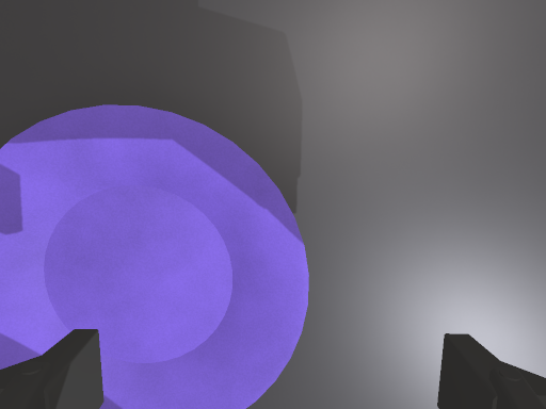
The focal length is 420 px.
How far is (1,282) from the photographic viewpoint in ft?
0.578

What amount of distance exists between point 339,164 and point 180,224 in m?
0.072

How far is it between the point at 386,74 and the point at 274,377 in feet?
0.448

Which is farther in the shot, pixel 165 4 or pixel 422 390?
pixel 422 390

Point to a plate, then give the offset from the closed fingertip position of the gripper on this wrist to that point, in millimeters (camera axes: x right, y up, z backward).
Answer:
(149, 257), offset (-53, 26, -58)

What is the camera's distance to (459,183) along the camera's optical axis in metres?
0.180

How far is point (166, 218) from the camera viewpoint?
0.585 feet

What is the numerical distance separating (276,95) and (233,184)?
4.1 cm

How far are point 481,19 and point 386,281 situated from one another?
0.115 metres

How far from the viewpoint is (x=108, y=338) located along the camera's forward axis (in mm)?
189

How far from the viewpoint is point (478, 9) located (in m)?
0.166

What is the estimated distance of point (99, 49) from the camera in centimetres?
16.9

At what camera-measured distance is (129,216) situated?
0.178 metres

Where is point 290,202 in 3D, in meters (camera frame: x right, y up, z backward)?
(0.008, 0.001, -0.181)

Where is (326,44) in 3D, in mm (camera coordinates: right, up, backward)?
(22, 65, -169)

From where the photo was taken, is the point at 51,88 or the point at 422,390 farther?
the point at 422,390

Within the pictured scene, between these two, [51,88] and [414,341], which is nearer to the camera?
[51,88]

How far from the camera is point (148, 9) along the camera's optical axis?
166 mm
